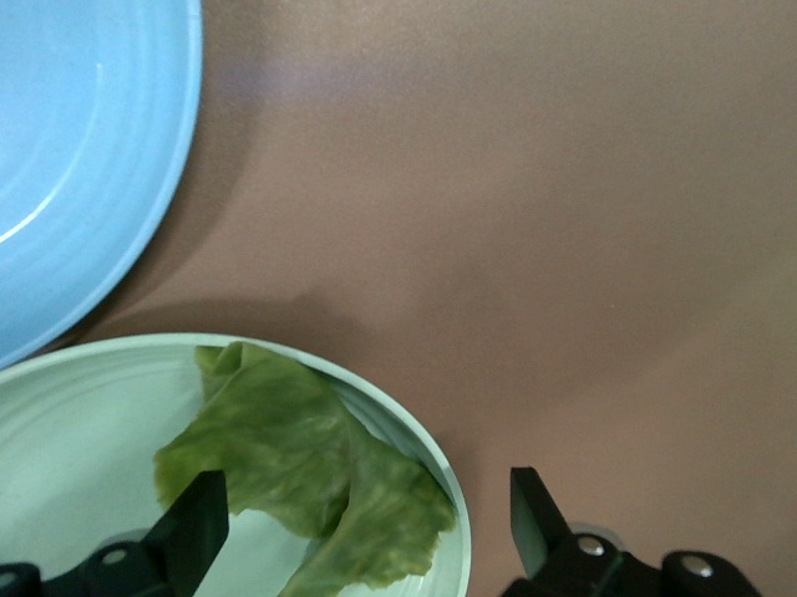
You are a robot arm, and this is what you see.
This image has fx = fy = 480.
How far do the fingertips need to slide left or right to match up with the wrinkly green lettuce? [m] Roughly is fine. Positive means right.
-0.02

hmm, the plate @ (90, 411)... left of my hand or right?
left

